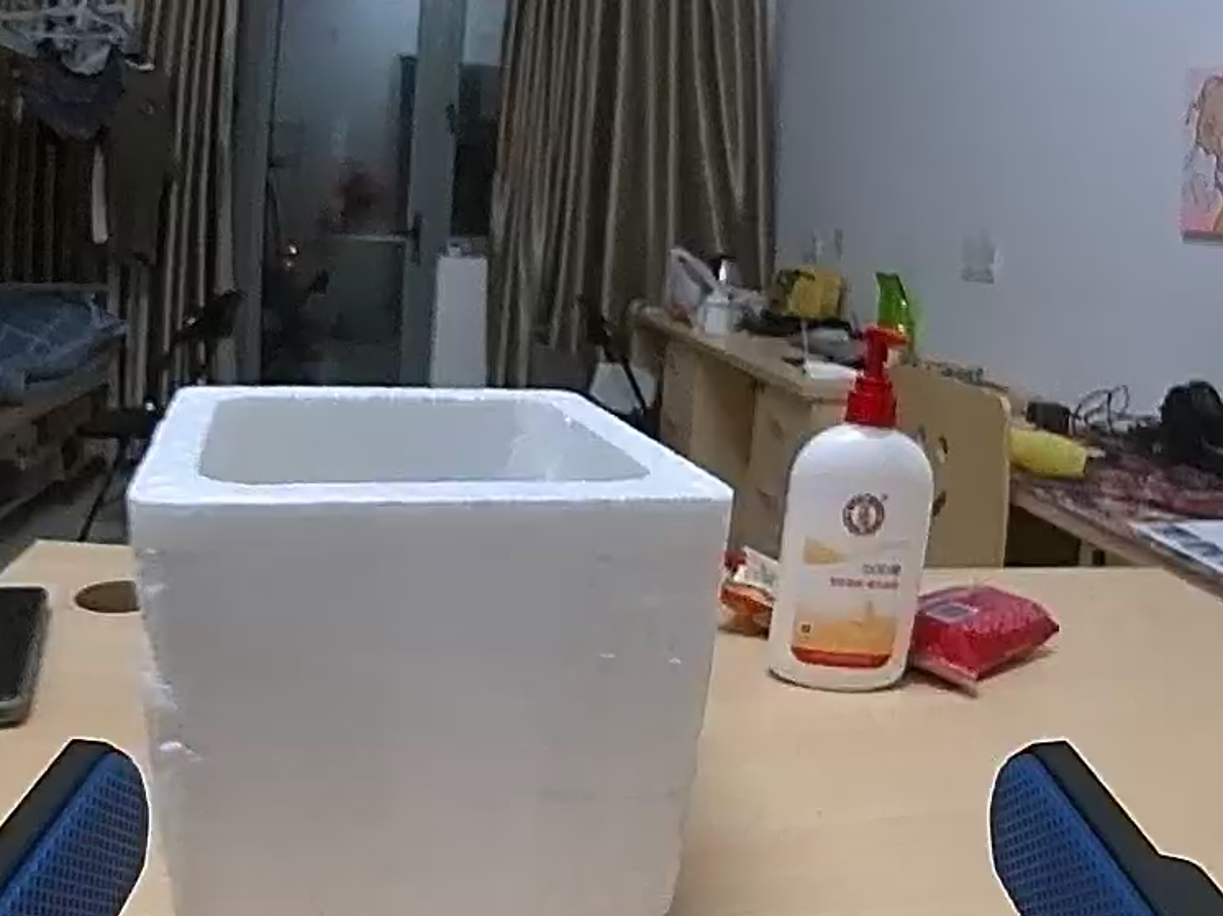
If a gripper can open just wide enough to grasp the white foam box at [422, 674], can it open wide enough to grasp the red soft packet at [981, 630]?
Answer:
yes
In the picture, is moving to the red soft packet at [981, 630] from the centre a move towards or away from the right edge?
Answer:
towards
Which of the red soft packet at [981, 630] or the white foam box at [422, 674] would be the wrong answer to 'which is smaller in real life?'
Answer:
the white foam box
